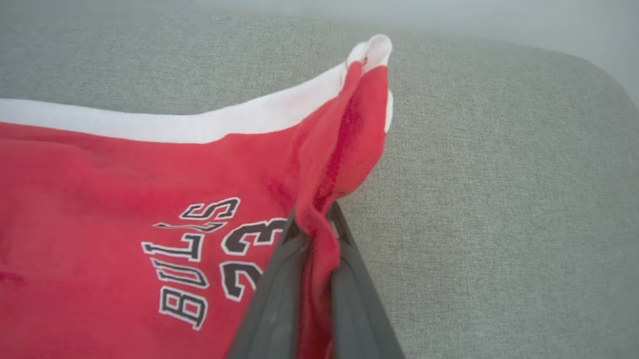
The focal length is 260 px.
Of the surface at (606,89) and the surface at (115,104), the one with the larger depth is the surface at (606,89).
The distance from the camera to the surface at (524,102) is 0.19 metres.
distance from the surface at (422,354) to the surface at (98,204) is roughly 0.20 metres
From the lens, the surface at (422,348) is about 0.13 metres away.
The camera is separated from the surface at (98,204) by 0.15 metres.
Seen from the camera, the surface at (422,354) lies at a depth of 0.13 metres.
